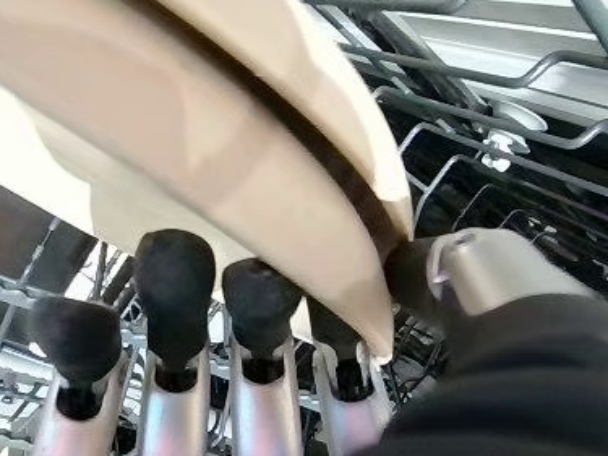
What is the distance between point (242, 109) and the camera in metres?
0.073

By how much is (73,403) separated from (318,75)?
7.5cm

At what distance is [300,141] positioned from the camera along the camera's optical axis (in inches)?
3.21

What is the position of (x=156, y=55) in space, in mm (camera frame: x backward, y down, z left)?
(-64, -23, 19)

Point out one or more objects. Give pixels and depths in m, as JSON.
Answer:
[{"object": "beige plate", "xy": [111, 73], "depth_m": 0.061}]

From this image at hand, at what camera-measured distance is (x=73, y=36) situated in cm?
5.8

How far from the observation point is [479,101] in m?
0.264

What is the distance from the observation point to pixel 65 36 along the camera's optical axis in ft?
0.190

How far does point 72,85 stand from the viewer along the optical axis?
5.9cm

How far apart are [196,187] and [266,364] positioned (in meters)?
0.051

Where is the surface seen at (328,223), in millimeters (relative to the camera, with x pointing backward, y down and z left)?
(-85, -1, -4)

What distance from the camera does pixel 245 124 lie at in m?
0.073

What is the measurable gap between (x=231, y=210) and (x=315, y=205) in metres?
0.016

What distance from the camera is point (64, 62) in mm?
58
